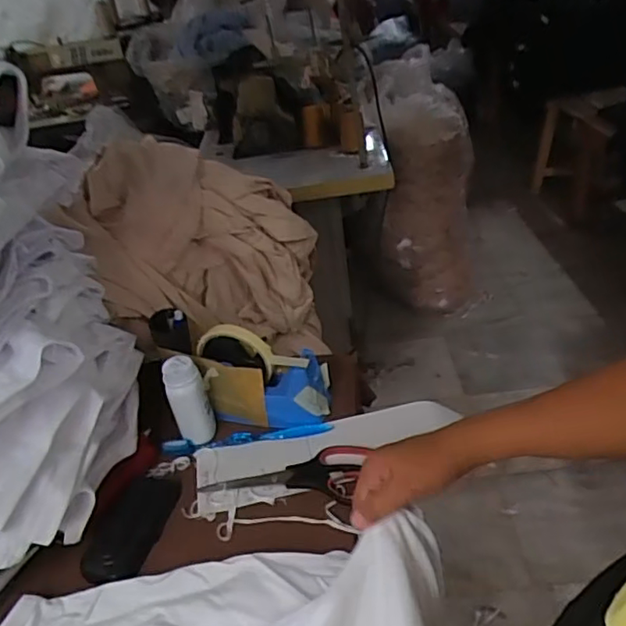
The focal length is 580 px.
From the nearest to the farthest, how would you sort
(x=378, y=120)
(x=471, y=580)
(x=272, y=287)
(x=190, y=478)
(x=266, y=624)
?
(x=266, y=624)
(x=190, y=478)
(x=272, y=287)
(x=471, y=580)
(x=378, y=120)

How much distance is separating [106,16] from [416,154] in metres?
1.256

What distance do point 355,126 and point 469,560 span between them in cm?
102.8

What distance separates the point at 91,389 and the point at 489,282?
1.699 metres

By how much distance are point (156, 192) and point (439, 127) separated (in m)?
1.042

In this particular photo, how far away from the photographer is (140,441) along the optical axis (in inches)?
23.90

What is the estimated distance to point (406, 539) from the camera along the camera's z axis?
0.464 meters

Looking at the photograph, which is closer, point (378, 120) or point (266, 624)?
point (266, 624)

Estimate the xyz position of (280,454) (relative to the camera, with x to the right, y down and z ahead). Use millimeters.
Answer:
(-34, 149, 612)

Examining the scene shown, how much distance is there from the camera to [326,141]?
1462mm

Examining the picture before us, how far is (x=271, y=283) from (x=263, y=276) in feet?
0.053

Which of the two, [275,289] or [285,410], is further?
[275,289]

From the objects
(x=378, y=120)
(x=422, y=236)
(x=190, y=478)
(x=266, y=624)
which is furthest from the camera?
(x=422, y=236)

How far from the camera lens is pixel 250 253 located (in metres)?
0.771

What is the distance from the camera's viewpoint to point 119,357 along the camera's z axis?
0.597 m

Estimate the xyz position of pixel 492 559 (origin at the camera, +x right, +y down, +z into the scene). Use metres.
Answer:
(0.404, 0.556, 1.310)

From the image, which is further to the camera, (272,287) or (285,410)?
(272,287)

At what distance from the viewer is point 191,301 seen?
2.365 ft

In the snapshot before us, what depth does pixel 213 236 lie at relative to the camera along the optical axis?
2.437 feet

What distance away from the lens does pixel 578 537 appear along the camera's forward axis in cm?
129.2

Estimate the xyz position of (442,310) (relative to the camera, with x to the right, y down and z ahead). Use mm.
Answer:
(431, -9, 1936)

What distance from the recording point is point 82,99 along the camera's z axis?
2.068 metres

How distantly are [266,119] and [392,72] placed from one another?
0.440 m
